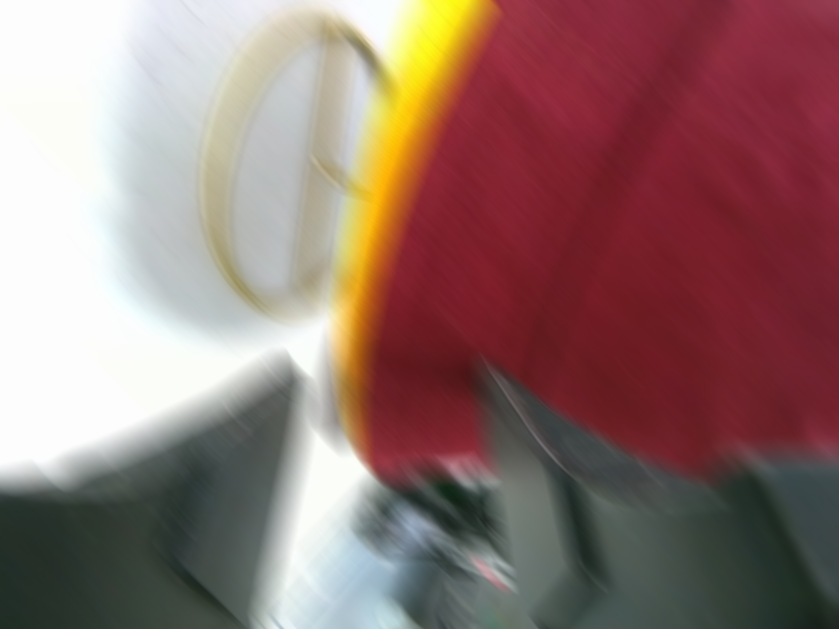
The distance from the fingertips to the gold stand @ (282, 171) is 0.131 m.
